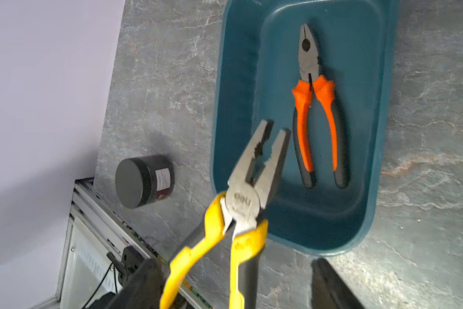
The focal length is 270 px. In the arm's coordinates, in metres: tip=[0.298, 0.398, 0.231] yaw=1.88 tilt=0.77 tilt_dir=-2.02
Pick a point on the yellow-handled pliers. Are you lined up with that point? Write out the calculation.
Yellow-handled pliers: pixel (243, 203)
Where the gripper would land if lowered vertically: (357, 183)
Error right in the picture ≈ -0.028 m
Error up in the picture ≈ 0.010 m, after correcting for the viewing angle (in raw pixels, the point is below the landing spot)
Picture right, in the arm's axes = (cos(yaw), sin(yaw)) = (cos(1.88), sin(1.88)) = (-0.304, 0.953)
Picture up, in the arm's axes = (-sin(yaw), cos(yaw)) = (-0.953, -0.304)
Move = error right × picture right + error up × picture up = -0.028 × (-0.304, 0.953) + 0.010 × (-0.953, -0.304) = (-0.001, -0.030) m
Target = tip + move = (0.298, 0.398) + (-0.001, -0.030) = (0.297, 0.368) m
Length of the move = √((-0.001)² + (-0.030)²) = 0.030 m
Lined up (within 0.02 m)? 0.030 ≥ 0.02, so no
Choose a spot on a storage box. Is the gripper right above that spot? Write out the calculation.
Storage box: pixel (362, 24)
Where the gripper would land if lowered vertically: (357, 183)
Error right in the picture ≈ 0.007 m
Error up in the picture ≈ 0.148 m
Picture right, in the arm's axes = (cos(yaw), sin(yaw)) = (cos(1.88), sin(1.88)) = (-0.304, 0.953)
Picture up, in the arm's axes = (-sin(yaw), cos(yaw)) = (-0.953, -0.304)
Move = error right × picture right + error up × picture up = 0.007 × (-0.304, 0.953) + 0.148 × (-0.953, -0.304) = (-0.143, -0.038) m
Target = tip + move = (0.298, 0.398) + (-0.143, -0.038) = (0.155, 0.360) m
Length of the move = √((-0.143)² + (-0.038)²) = 0.148 m
Lined up (within 0.02 m)? 0.148 ≥ 0.02, so no
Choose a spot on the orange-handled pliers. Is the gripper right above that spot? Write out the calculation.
Orange-handled pliers: pixel (304, 98)
Where the gripper would land if lowered vertically: (357, 183)
Error right in the picture ≈ -0.048 m
Error up in the picture ≈ 0.081 m
Picture right, in the arm's axes = (cos(yaw), sin(yaw)) = (cos(1.88), sin(1.88)) = (-0.304, 0.953)
Picture up, in the arm's axes = (-sin(yaw), cos(yaw)) = (-0.953, -0.304)
Move = error right × picture right + error up × picture up = -0.048 × (-0.304, 0.953) + 0.081 × (-0.953, -0.304) = (-0.063, -0.070) m
Target = tip + move = (0.298, 0.398) + (-0.063, -0.070) = (0.235, 0.328) m
Length of the move = √((-0.063)² + (-0.070)²) = 0.094 m
Lined up (within 0.02 m)? 0.094 ≥ 0.02, so no
